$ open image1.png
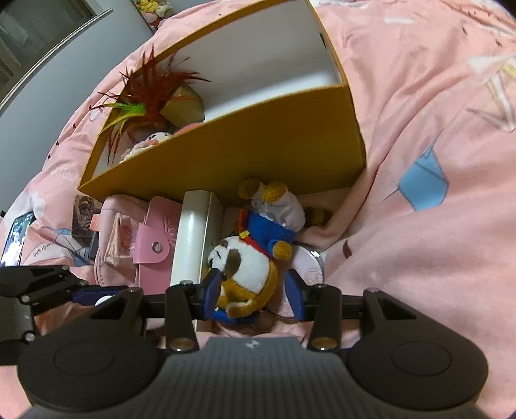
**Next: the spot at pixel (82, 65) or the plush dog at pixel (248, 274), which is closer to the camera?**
plush dog at pixel (248, 274)

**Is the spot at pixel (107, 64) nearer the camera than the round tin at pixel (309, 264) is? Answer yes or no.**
No

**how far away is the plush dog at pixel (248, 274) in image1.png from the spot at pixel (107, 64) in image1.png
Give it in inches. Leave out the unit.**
78.0

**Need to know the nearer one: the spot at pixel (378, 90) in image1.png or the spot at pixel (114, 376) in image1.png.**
spot at pixel (114, 376) in image1.png

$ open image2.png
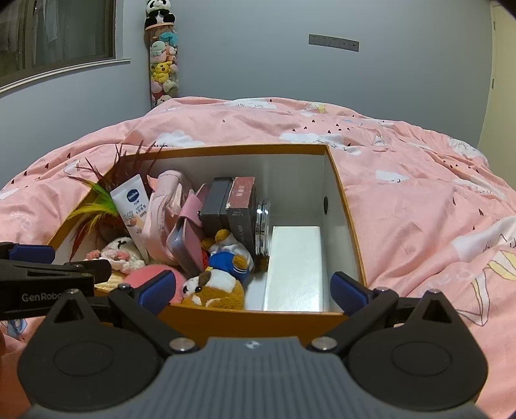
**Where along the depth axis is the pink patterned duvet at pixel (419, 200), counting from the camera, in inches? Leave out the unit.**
11.4

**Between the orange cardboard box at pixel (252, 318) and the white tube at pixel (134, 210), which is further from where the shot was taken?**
white tube

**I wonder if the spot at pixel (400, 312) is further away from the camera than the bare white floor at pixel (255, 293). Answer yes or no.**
No

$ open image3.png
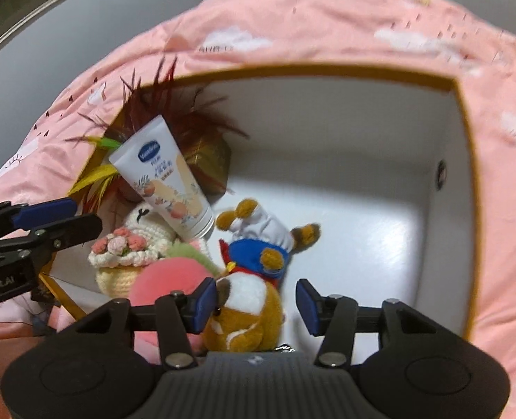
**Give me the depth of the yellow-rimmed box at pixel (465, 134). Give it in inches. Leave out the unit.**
4.2

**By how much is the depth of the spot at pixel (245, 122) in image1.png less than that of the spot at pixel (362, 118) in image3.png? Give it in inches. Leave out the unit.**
1.7

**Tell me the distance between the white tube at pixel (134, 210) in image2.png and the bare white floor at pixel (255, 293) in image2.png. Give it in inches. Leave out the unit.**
6.7

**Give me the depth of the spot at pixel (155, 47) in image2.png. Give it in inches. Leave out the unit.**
64.6

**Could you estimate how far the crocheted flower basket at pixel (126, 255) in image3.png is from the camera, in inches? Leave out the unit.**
7.6

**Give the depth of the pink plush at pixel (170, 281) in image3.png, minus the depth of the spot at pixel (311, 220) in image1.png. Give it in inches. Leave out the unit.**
-1.4

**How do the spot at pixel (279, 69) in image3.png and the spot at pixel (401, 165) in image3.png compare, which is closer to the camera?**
spot at pixel (279, 69) in image3.png

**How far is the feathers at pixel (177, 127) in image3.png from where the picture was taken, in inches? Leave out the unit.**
9.4

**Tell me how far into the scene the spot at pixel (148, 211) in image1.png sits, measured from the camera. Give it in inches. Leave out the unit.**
9.0

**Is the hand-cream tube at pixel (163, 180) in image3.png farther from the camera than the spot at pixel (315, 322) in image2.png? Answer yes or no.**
Yes

